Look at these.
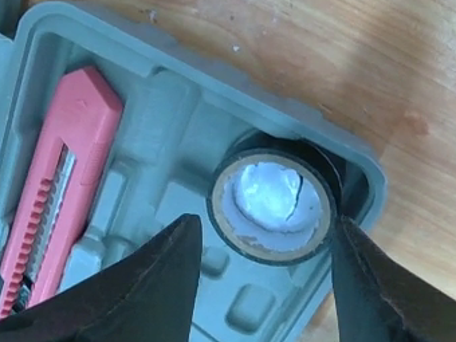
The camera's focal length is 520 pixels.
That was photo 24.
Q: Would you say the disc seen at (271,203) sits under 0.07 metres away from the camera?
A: no
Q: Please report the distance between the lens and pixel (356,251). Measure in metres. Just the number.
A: 0.112
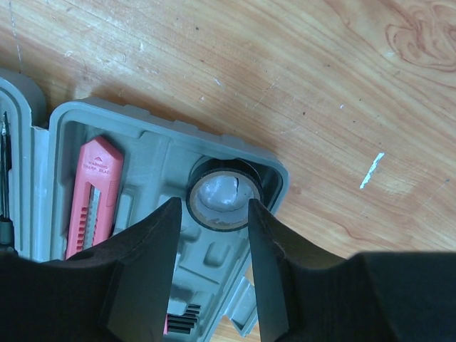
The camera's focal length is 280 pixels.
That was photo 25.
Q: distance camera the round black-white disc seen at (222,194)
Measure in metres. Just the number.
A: 0.158
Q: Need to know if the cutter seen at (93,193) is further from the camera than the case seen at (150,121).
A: yes
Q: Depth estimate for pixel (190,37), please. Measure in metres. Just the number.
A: 0.135
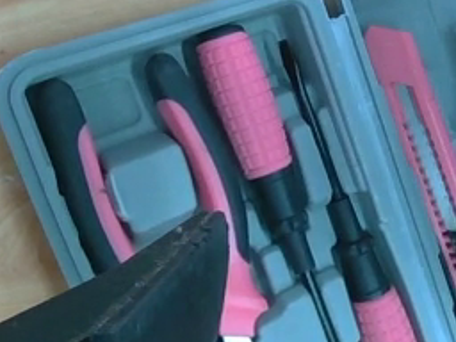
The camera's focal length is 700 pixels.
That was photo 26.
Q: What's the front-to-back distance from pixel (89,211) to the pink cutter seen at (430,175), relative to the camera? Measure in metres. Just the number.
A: 0.047
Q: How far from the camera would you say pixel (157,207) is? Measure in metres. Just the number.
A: 0.251
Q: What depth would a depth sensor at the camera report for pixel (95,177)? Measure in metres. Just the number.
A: 0.243
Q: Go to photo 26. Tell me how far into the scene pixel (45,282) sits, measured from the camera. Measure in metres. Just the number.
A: 0.258
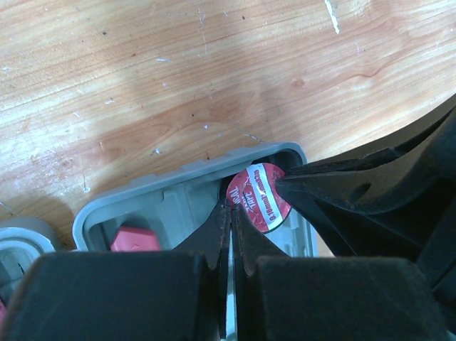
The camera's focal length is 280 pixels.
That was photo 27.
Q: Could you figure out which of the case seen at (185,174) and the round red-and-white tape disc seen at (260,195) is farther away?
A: round red-and-white tape disc
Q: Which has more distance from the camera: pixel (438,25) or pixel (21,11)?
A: pixel (438,25)
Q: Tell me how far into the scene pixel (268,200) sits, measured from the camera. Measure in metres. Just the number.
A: 0.158
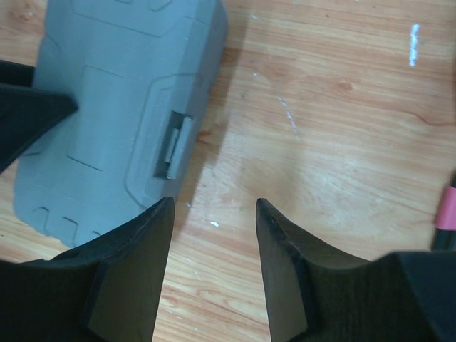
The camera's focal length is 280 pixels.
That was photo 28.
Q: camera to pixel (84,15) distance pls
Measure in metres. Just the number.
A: 0.179
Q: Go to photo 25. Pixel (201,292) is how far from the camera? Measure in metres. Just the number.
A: 0.208
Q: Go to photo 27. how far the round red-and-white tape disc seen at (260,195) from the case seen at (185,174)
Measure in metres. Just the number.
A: 0.045
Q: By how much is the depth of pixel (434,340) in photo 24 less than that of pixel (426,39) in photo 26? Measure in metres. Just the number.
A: 0.237
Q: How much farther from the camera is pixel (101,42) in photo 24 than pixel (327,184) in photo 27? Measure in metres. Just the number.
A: 0.052
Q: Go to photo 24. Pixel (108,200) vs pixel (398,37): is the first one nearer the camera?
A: no
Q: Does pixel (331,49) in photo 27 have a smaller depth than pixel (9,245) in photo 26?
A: yes
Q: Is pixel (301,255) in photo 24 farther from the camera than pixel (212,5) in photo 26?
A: no
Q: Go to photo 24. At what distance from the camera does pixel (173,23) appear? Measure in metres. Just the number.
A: 0.173
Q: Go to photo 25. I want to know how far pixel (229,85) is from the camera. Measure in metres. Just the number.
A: 0.145
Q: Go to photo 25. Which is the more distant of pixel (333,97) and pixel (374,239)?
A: pixel (374,239)
